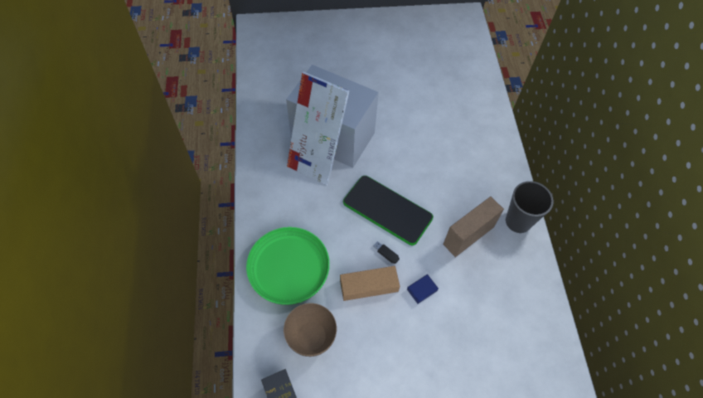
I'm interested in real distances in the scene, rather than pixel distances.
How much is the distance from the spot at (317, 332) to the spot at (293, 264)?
5.0 in
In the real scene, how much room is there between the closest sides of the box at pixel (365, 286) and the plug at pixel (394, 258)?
0.5 in
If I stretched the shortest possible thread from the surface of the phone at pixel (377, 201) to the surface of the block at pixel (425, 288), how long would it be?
2.4 in
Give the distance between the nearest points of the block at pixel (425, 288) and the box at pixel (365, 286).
0.6 in
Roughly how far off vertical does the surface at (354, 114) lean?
90°
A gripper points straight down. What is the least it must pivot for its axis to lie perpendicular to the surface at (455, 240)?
89°
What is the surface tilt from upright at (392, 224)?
90°
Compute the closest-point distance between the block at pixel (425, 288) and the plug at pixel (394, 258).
1.9 in
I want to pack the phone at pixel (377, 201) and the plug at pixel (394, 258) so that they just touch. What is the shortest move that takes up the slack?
1.0 in
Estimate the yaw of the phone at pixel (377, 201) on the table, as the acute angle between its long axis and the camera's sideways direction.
34°
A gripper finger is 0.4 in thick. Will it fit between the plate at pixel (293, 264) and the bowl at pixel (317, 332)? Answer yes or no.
yes
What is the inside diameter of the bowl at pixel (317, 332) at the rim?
3.2 in
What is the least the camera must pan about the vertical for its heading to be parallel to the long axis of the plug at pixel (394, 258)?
52°
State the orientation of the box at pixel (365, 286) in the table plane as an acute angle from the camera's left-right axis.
10°
